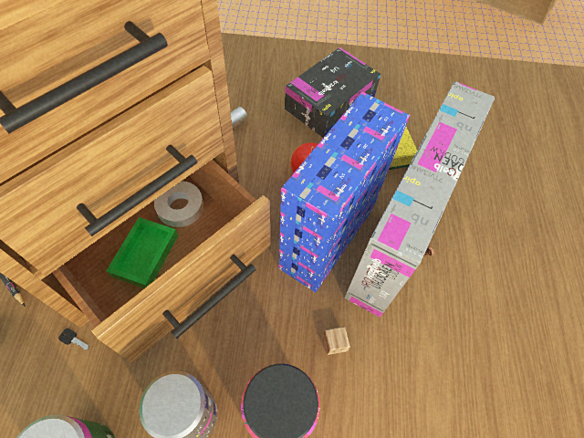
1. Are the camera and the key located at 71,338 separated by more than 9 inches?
yes
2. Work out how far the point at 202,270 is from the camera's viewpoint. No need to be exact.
roughly 20 inches
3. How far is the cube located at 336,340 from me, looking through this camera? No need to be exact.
roughly 22 inches
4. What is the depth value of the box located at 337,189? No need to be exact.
roughly 18 inches
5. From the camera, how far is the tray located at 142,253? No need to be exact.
roughly 24 inches
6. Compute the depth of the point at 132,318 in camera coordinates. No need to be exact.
roughly 18 inches
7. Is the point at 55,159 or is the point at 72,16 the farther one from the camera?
the point at 55,159
